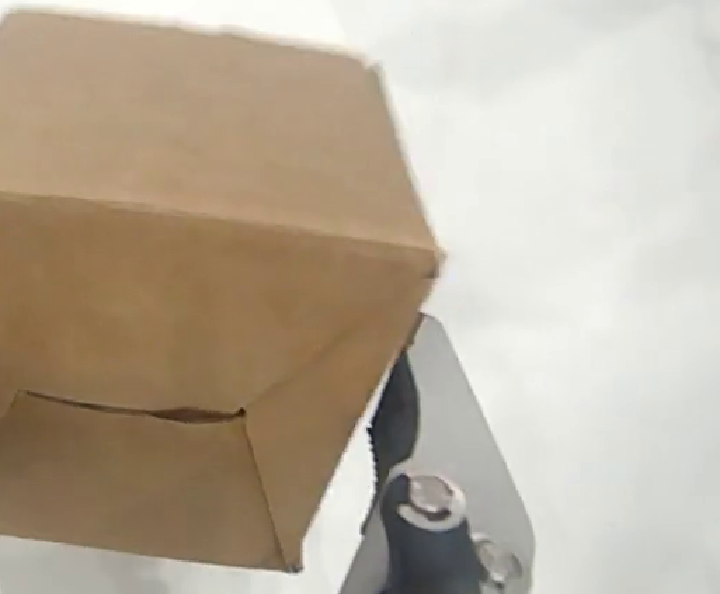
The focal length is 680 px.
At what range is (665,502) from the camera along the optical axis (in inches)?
9.46

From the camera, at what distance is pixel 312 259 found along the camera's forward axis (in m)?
0.084

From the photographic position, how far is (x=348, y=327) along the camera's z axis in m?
0.093

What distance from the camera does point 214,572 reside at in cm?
17.6

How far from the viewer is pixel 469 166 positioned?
0.840ft

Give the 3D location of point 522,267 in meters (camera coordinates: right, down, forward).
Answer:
(0.052, -0.010, 0.250)

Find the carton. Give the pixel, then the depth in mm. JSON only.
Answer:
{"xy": [146, 267], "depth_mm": 81}

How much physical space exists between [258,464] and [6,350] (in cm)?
4.5

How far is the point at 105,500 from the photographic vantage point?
4.29 inches

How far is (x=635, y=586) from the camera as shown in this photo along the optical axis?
0.740 ft

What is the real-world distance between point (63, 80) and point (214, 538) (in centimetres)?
8.3

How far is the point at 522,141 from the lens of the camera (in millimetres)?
269

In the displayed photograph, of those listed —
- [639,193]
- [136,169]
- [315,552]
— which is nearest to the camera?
[136,169]

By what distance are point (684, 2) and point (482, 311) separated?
18.5cm

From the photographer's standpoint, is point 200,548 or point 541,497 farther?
point 541,497

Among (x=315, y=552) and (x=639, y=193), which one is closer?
(x=315, y=552)

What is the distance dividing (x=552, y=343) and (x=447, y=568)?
165 mm

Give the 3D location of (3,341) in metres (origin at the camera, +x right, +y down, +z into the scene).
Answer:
(-0.048, 0.006, 0.085)
